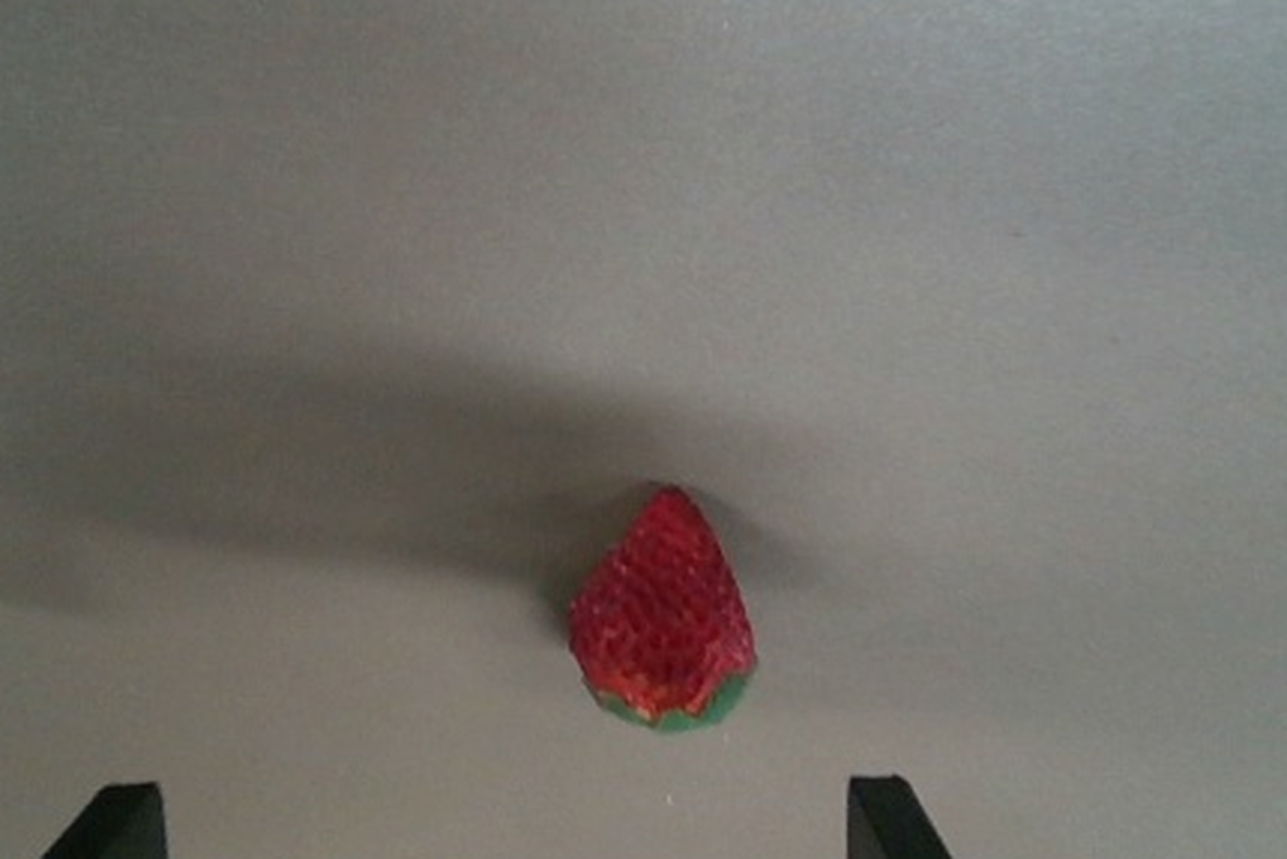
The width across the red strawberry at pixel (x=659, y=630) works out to 1.1 in.
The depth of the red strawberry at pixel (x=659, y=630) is 7.3 in.
